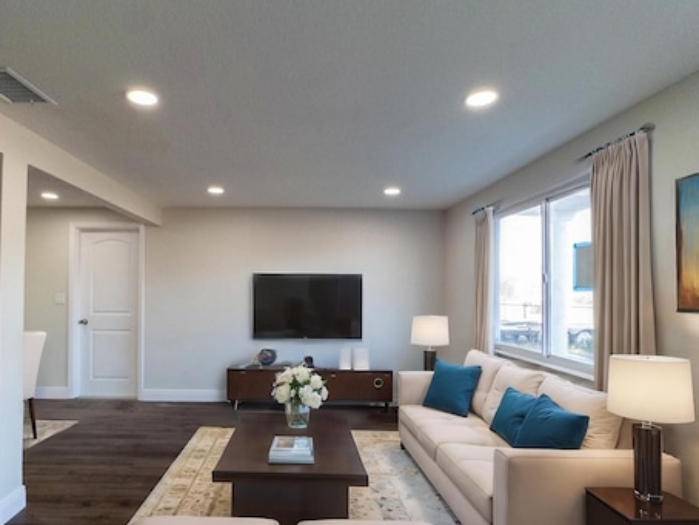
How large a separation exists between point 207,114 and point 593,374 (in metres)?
2.92

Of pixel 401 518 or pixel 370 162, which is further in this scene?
pixel 370 162

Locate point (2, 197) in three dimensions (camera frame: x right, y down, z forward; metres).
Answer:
(-2.08, -0.39, 2.41)

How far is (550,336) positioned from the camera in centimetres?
374

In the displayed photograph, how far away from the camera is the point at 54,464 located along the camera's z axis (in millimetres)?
3179

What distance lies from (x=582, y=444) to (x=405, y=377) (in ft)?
5.78

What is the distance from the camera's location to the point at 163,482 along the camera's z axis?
2.97 meters

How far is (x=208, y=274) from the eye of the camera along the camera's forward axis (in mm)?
5530

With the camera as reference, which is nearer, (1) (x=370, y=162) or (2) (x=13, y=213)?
(2) (x=13, y=213)

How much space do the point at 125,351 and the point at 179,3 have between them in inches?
194

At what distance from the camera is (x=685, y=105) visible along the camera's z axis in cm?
242

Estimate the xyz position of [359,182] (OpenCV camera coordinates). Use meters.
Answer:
(0.07, -0.77, 4.35)

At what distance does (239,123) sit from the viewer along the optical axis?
2750mm

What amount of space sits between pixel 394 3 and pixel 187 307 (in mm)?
4678

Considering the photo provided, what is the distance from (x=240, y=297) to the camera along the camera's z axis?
218 inches

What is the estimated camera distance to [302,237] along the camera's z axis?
18.6 feet

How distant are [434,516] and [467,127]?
2473 mm

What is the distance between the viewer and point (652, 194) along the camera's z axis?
2.61 meters

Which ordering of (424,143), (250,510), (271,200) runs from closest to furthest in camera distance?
(250,510) < (424,143) < (271,200)

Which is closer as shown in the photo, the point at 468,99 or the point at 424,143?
the point at 468,99

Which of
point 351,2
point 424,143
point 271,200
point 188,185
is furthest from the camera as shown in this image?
point 271,200

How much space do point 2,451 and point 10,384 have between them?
1.32ft

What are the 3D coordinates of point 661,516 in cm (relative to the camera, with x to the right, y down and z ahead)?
(123, 102, 185)
